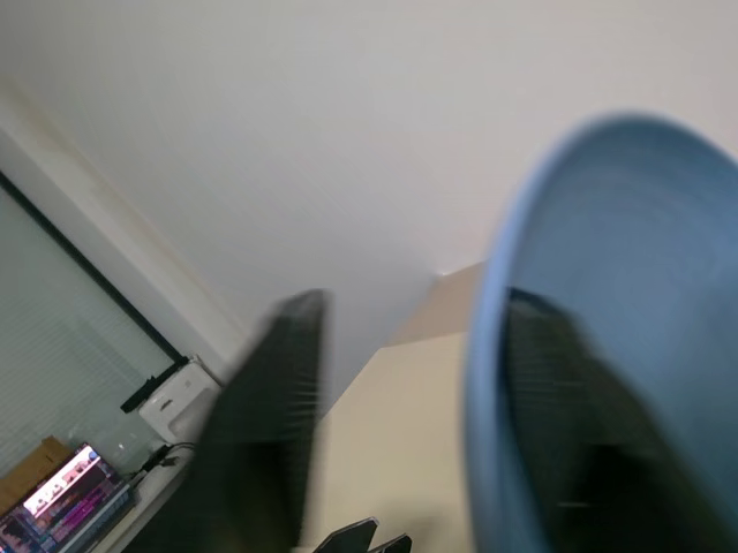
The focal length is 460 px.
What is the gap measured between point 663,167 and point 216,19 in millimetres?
829

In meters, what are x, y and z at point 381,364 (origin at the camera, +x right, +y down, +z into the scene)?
(0.029, 0.146, 0.745)

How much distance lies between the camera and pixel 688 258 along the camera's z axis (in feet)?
0.486

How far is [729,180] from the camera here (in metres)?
0.150

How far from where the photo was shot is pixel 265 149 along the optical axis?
893mm

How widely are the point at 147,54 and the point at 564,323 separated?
1049mm

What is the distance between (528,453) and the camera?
74 millimetres

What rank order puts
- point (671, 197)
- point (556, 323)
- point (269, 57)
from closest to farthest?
point (556, 323) → point (671, 197) → point (269, 57)

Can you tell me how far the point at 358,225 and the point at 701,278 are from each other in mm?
757

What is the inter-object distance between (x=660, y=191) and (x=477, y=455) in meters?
0.119

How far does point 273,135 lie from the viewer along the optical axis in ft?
2.824

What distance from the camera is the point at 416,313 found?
2.662 ft

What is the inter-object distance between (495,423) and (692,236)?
11.9 cm

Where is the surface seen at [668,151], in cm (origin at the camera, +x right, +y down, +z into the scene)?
(9.9, -4.0, 14.6)

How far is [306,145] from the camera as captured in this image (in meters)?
0.835

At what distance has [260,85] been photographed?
80.8 cm

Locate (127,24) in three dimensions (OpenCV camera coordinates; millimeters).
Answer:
(-463, -492, 879)

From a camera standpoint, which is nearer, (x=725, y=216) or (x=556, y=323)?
(x=556, y=323)

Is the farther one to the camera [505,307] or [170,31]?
[170,31]

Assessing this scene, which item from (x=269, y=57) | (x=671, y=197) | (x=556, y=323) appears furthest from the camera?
(x=269, y=57)

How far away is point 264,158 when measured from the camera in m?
0.912

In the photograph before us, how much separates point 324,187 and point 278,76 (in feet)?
0.688
